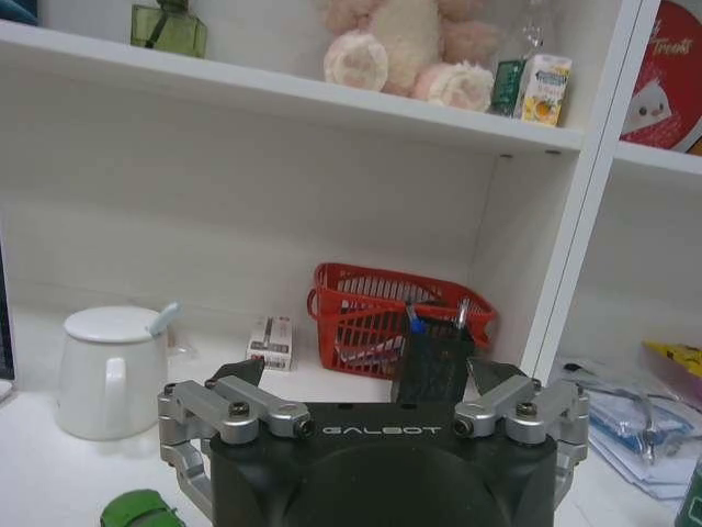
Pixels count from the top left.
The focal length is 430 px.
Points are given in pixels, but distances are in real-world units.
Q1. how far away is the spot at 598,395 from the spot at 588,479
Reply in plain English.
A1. The Euclidean distance from the spot at 588,479 to the spot at 598,395 measures 13.4 cm.

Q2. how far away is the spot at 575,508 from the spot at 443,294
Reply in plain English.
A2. The Euclidean distance from the spot at 443,294 to the spot at 575,508 measures 37.2 cm.

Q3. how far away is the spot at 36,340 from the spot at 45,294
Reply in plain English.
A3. The Euclidean distance from the spot at 45,294 to the spot at 36,340 measures 17.2 cm.

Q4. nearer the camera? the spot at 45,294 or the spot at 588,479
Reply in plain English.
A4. Of the spot at 45,294 and the spot at 588,479, the one in front from the camera's view is the spot at 588,479.

